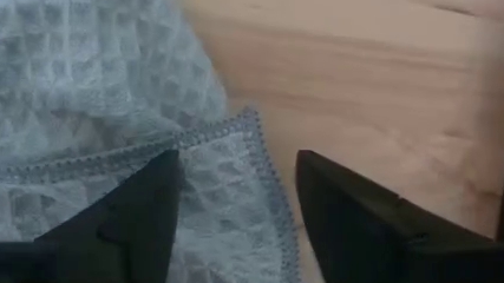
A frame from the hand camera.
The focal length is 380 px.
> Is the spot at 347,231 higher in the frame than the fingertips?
No.
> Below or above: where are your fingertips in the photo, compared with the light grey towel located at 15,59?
In the photo, the fingertips are below the light grey towel located at 15,59.
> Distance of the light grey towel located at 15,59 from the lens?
From where the picture was taken, the light grey towel located at 15,59 is about 10.6 centimetres away.
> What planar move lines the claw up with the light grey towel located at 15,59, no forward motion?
To point right at the light grey towel located at 15,59, I need to shift 6.2 centimetres left and 2.8 centimetres up.
